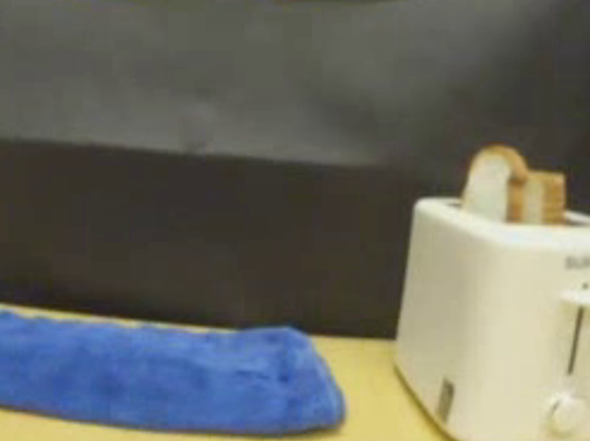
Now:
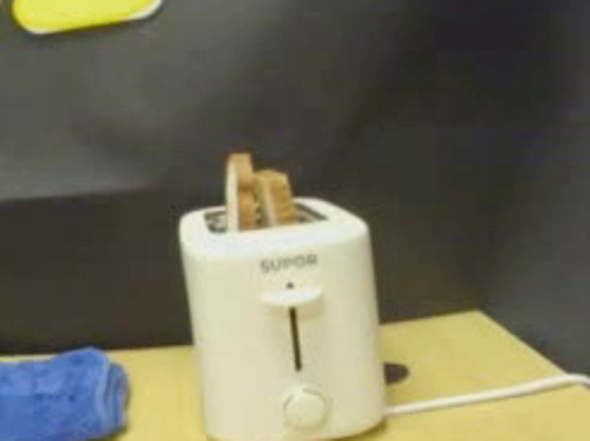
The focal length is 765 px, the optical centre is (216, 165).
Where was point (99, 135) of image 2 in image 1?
[331, 103]
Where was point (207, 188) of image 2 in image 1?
[442, 177]
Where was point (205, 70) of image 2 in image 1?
[452, 57]
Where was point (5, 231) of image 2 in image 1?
[204, 189]
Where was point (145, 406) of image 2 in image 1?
[354, 397]
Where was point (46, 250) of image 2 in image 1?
[245, 216]
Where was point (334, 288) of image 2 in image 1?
out of view
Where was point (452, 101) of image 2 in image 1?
out of view
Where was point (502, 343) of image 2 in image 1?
out of view
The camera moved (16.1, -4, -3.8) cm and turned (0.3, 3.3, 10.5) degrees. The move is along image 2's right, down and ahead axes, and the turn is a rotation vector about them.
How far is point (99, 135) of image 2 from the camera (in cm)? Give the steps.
In image 1: (331, 103)
Lens distortion: too large to triangulate
Depth ≈ 71.7 cm
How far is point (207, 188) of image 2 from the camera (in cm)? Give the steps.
In image 1: (442, 177)
Lens distortion: too large to triangulate
Depth ≈ 70.5 cm
